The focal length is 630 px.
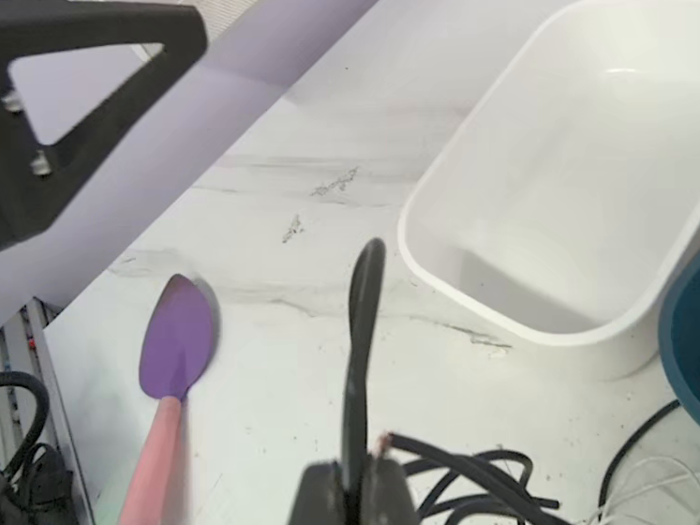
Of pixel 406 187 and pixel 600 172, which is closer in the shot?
pixel 600 172

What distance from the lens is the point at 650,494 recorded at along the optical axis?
32.7 cm

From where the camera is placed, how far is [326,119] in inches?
24.54

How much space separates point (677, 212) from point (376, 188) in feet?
0.761

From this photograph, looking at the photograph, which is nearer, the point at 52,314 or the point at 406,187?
the point at 406,187

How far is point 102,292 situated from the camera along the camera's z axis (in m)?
0.646

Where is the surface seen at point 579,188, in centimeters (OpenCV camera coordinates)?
(15.7, -5.0, 43.1)

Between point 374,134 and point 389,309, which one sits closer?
point 389,309

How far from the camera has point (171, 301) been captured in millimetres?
560

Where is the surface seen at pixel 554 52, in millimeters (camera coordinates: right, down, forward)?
(152, -146, 449)

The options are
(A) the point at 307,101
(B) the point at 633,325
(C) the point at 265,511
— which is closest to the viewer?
(B) the point at 633,325

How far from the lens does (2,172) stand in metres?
0.169

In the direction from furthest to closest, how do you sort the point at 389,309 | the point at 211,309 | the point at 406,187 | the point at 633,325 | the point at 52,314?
the point at 52,314 > the point at 211,309 > the point at 406,187 > the point at 389,309 > the point at 633,325

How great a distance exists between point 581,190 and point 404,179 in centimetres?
14.8

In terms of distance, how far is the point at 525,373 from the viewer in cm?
38.7

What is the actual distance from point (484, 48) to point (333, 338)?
0.288 m

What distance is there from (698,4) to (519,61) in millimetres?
116

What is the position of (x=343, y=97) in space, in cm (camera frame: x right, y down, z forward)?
(-0.7, -16.1, 63.2)

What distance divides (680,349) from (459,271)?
6.50 inches

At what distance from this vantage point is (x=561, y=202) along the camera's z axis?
1.415ft

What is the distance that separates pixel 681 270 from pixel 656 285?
0.51 inches

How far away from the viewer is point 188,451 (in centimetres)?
48.1

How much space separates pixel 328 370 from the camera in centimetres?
45.7
